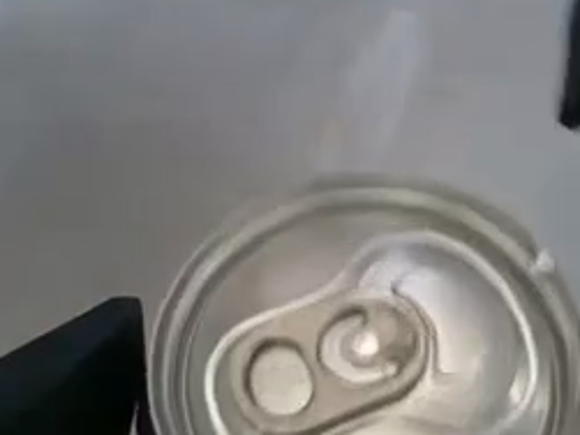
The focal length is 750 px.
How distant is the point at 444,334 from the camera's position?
90 mm

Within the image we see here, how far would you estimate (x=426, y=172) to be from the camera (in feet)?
0.852

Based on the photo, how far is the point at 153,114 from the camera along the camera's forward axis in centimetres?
28.9

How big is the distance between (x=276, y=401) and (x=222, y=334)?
0.011m

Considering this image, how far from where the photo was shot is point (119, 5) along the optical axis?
33.2 cm

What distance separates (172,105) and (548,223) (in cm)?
14.6

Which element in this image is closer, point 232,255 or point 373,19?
point 232,255

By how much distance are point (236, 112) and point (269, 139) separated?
2.0cm

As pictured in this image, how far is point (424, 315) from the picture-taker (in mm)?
92

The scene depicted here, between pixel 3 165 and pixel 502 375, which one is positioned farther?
pixel 3 165

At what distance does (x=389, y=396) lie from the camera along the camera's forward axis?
8.6 centimetres

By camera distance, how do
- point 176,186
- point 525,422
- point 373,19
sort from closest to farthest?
1. point 525,422
2. point 176,186
3. point 373,19

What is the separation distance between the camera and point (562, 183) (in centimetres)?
25.2

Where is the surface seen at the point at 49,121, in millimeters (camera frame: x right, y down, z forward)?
(-94, -38, 292)

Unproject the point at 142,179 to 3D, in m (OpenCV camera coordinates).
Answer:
(-0.054, -0.014, 0.270)

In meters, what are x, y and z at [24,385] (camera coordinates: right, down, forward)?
(-0.027, 0.017, 0.077)

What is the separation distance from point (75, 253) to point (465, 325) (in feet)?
0.613

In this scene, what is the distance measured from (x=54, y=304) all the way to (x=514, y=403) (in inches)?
7.33

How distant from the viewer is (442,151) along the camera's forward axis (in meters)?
0.265

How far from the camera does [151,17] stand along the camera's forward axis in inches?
12.78

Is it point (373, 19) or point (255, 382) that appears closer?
point (255, 382)

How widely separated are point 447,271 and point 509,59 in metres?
0.216

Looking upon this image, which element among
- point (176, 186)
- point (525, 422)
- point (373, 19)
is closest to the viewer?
point (525, 422)
